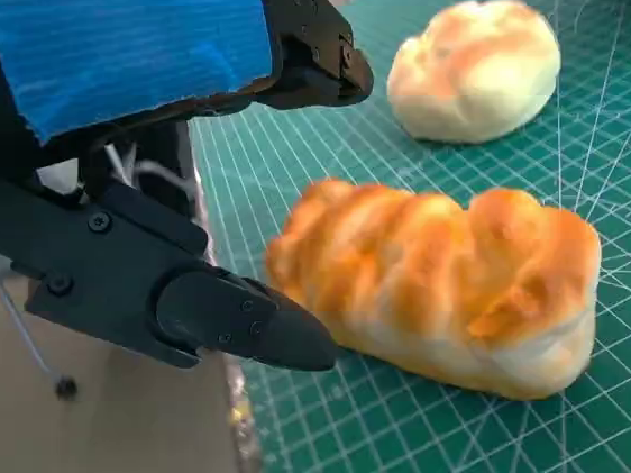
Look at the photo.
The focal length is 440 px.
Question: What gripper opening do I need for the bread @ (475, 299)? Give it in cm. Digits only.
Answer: 5.7

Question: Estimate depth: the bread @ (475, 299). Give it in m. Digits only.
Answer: 0.122

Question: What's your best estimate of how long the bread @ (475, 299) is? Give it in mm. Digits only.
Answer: 103

